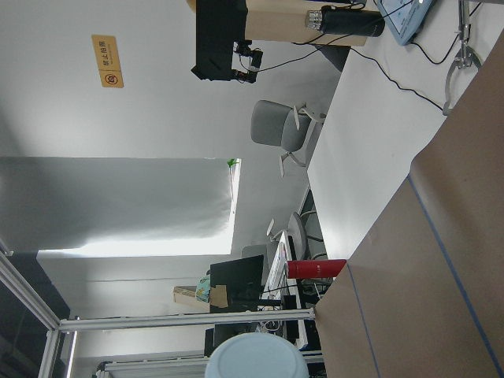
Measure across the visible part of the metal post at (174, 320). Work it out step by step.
True size ≈ 89.7 cm
Opposite edges: (59, 326), (314, 314)
Apparent size = sqrt((314 - 59)^2 + (326 - 314)^2) = 255 px
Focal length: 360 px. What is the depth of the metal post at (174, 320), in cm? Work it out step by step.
Distance = focal length * true size / apparent size = 360 * 89.7 / 255 = 126.6 cm
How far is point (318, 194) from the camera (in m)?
1.65
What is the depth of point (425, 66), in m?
0.88
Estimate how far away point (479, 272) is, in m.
0.57
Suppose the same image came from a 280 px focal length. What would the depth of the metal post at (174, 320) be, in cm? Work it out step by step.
Distance = focal length * true size / apparent size = 280 * 89.7 / 255 = 98.5 cm
